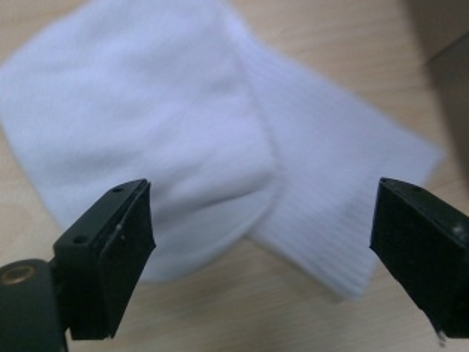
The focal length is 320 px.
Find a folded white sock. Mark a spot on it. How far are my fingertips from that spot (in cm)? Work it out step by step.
Where the fingertips would meet: pixel (259, 199), depth ≈ 11.4 cm
Folded white sock: pixel (199, 134), depth ≈ 12.9 cm
Ahead = object depth − fingertip depth = 12.9 − 11.4 = 1.5 cm
Right of the fingertips ≈ -2.3 cm
Down from the fingertips ≈ -2.5 cm
Straight-line distance = √(ahead² + right² + down²) = √(1.5² + (-2.3)² + (-2.5)²) = 3.7 cm
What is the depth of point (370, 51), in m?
0.141
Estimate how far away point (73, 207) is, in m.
0.125
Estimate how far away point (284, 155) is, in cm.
13.3
